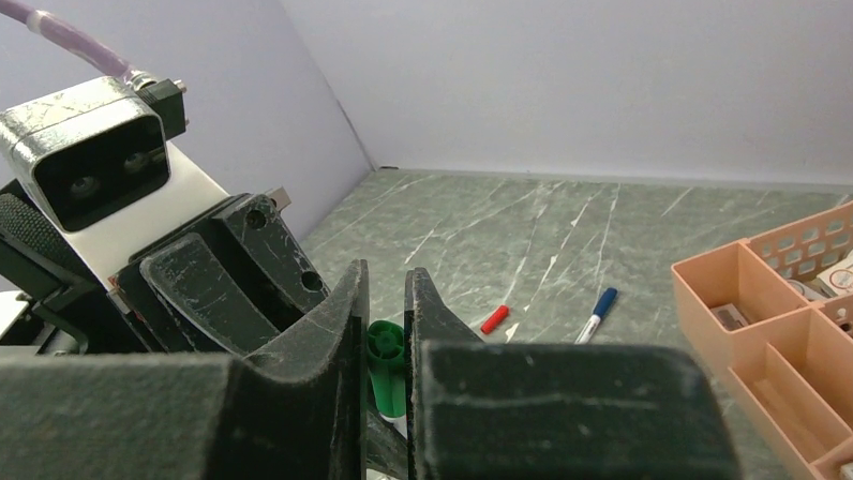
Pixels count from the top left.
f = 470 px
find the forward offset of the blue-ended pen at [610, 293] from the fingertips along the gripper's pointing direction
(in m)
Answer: Looks like 0.193 m.
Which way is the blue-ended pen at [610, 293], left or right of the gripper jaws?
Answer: Pretty sure it's right.
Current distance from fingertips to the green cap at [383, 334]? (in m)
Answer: That's about 0.022 m.
